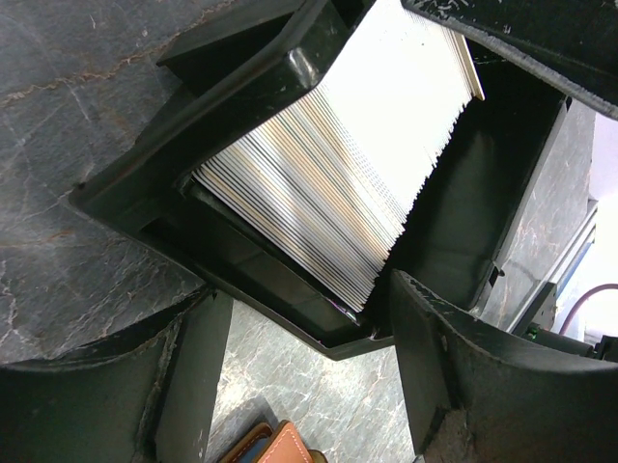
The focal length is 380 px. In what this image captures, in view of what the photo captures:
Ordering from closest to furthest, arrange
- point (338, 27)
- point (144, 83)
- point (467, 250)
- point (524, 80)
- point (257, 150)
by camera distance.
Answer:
point (338, 27), point (257, 150), point (144, 83), point (467, 250), point (524, 80)

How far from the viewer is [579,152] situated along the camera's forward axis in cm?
47.6

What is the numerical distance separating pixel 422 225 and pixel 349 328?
0.175 ft

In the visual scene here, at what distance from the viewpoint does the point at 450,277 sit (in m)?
0.141

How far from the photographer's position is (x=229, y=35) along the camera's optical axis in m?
0.099

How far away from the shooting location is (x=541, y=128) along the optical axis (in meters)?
0.162

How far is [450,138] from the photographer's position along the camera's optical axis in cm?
17.9

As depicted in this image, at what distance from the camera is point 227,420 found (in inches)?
6.65

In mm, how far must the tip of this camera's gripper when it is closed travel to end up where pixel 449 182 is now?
76

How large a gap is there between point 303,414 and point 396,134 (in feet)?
0.505

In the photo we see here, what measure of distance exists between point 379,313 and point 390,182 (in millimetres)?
50

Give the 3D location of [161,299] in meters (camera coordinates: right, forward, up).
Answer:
(-0.056, 0.138, -0.025)

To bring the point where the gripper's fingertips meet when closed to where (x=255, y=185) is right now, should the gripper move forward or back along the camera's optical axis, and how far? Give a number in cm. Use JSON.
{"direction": "back", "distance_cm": 4.7}

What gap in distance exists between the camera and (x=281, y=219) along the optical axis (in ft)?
0.361

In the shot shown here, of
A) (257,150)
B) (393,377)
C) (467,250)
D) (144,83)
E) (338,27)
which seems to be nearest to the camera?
(338,27)

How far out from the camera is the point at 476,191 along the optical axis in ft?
0.517

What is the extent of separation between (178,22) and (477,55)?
14.3 centimetres

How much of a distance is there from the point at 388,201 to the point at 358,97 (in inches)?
1.58

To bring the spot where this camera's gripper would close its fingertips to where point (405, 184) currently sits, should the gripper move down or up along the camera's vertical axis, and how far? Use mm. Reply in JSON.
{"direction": "up", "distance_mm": 38}

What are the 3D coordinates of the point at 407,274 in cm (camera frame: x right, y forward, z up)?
(3.7, 14.8, -1.6)

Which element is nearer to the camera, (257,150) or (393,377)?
(257,150)

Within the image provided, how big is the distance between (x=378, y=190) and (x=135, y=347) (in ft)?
0.307

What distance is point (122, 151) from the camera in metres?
0.120

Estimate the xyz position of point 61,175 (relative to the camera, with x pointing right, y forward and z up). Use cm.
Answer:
(-7.5, 11.0, 1.7)

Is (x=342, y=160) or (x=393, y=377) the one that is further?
(x=393, y=377)

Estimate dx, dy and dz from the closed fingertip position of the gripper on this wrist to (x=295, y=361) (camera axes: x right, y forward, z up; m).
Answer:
(-0.008, 0.043, -0.046)

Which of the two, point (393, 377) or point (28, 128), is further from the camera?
point (393, 377)
